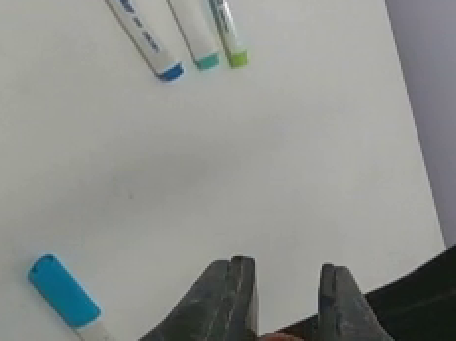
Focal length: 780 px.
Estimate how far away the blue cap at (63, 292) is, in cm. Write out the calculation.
Actual size ≈ 3.2 cm
Edges: (36, 261), (89, 321)
Size in the image = √((89 - 36)² + (321 - 261)²) = 80 px
Depth = focal length · actual size / size in the image = 780 · 3.2 / 80 = 31.2 cm
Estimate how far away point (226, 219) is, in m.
0.409
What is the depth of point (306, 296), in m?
0.473
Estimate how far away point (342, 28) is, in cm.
59.0
